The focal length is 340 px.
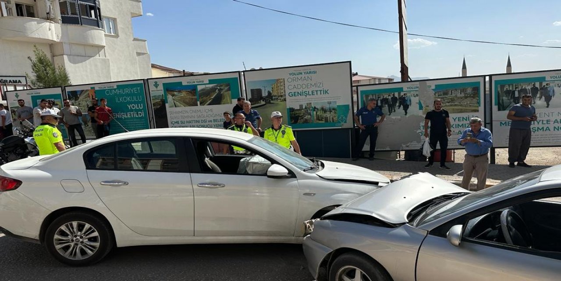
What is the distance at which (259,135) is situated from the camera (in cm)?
832

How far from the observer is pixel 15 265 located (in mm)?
3852

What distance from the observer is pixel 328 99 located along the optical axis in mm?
9367

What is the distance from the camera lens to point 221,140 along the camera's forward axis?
153 inches

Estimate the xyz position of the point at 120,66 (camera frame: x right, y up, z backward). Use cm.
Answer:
(-1731, 798, -3700)

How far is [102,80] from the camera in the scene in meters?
34.4

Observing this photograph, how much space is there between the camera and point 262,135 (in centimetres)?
909

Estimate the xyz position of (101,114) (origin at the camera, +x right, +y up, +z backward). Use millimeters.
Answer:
(-5668, 828, -10867)

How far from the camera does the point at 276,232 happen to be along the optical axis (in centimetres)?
372

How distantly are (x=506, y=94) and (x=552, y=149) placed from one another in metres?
4.80

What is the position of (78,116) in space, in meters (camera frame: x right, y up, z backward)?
(-6.57, 0.79, -11.15)

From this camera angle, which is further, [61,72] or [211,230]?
[61,72]

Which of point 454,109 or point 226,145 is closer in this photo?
point 226,145

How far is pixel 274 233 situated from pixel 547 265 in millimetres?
2383

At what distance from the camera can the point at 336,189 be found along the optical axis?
370cm

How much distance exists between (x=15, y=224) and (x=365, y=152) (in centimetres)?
795

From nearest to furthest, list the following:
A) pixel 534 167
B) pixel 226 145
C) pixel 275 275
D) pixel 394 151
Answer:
pixel 275 275 < pixel 226 145 < pixel 534 167 < pixel 394 151

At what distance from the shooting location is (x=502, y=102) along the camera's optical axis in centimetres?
858

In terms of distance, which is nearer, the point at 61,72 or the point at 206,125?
the point at 206,125

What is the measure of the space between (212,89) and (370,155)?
16.1ft

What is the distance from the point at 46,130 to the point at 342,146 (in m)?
6.80

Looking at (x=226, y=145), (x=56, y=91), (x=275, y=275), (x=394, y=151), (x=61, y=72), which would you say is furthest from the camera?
(x=61, y=72)

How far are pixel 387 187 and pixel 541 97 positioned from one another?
7476mm
